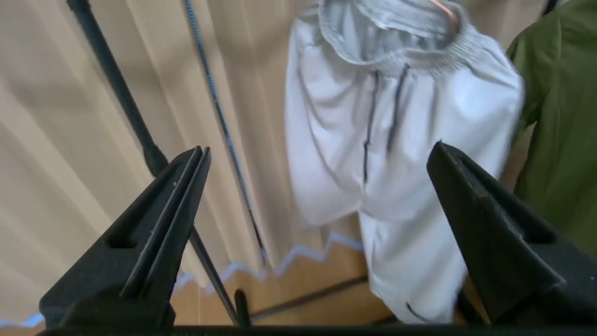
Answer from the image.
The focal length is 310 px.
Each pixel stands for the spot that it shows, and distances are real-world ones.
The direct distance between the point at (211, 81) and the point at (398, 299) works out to 75.8 centimeters.
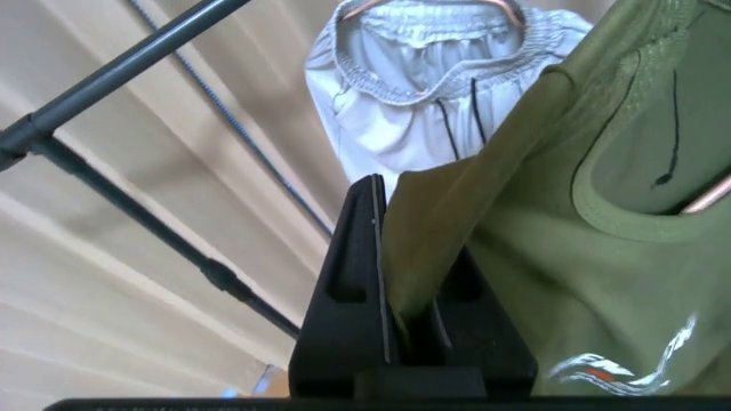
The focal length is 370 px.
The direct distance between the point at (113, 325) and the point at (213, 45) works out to 74.6 centimeters.
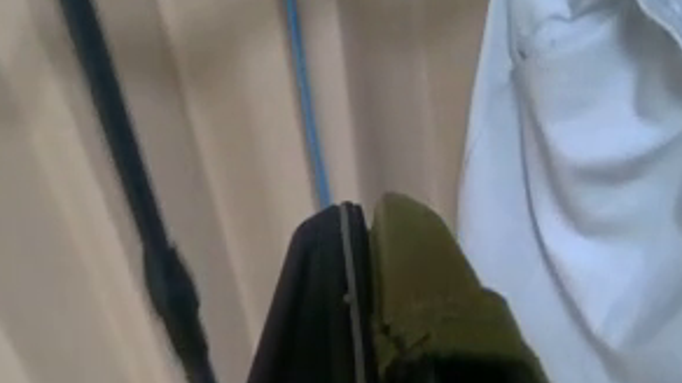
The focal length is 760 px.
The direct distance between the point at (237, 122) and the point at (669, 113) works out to 39.3 centimeters.
